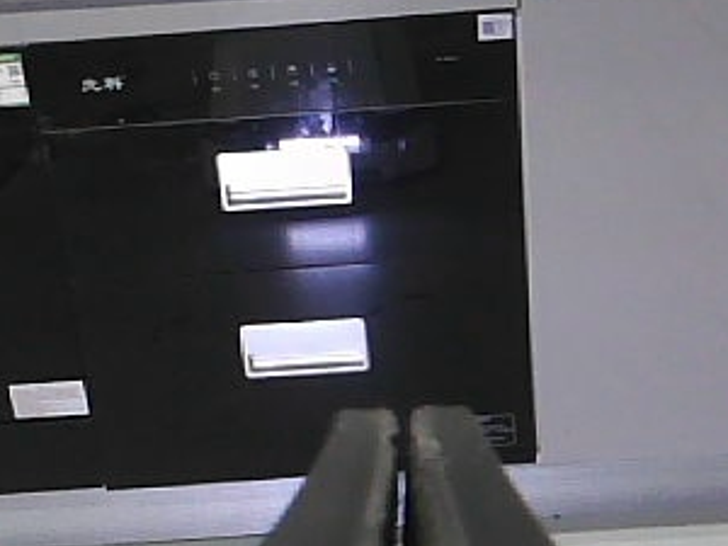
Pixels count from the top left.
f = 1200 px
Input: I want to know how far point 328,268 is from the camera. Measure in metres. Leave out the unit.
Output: 1.55
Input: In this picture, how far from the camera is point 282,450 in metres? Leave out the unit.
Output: 1.67
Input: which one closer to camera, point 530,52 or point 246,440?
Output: point 530,52
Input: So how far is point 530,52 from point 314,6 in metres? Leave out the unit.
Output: 0.26
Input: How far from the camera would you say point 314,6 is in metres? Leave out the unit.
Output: 1.40
